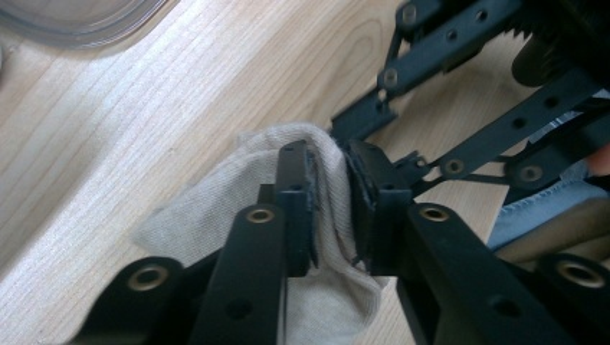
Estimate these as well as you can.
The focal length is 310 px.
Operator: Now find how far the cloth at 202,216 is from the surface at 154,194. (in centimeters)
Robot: 2.7
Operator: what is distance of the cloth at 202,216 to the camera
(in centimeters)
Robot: 11.9
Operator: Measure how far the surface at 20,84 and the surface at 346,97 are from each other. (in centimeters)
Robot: 14.2
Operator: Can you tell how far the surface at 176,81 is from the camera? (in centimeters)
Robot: 14.2
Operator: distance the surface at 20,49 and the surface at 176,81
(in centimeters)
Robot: 6.1
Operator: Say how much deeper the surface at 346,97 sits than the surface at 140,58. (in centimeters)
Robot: 2.4
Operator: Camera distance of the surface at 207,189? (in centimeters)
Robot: 12.0
